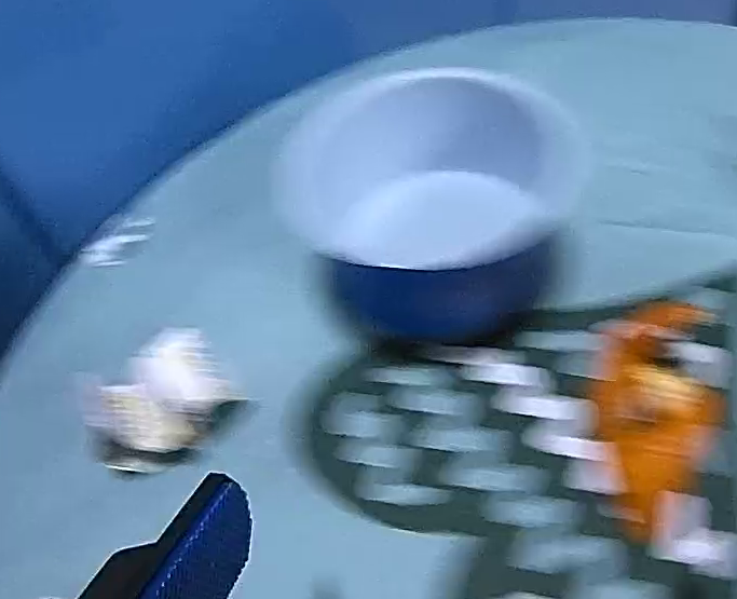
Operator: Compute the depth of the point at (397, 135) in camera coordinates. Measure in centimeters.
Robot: I'd estimate 21.9 cm.
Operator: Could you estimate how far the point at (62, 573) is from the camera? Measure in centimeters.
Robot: Somewhere near 19.0 cm.
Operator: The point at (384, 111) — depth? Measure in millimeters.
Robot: About 213 mm from the camera.
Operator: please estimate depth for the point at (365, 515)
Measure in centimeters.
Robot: Estimated at 18.2 cm.
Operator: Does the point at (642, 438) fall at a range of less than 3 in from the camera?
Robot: nope
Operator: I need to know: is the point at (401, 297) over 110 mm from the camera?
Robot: yep
